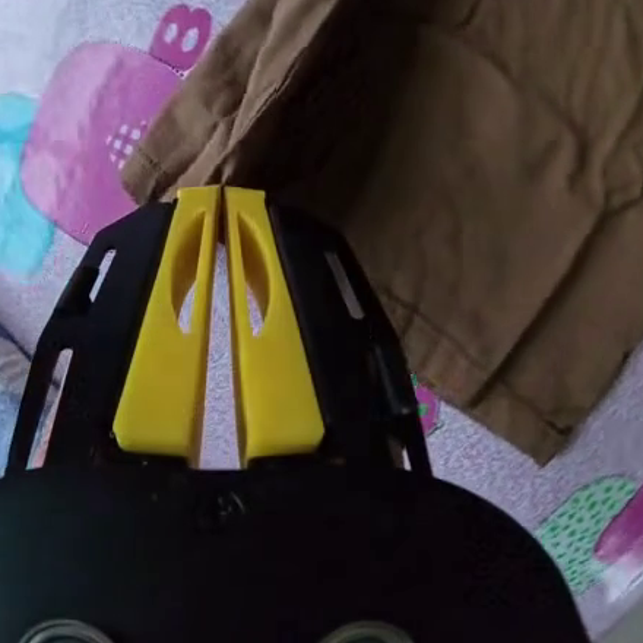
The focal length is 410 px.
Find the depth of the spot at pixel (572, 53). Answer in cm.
Approximately 18 cm.

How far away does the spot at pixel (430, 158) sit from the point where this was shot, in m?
Approximately 0.21 m.

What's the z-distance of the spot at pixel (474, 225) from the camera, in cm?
Approximately 21 cm.

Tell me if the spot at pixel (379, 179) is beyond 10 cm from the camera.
Yes.

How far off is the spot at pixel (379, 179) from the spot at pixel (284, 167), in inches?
Approximately 2 in.

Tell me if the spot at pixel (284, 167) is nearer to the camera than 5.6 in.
No.

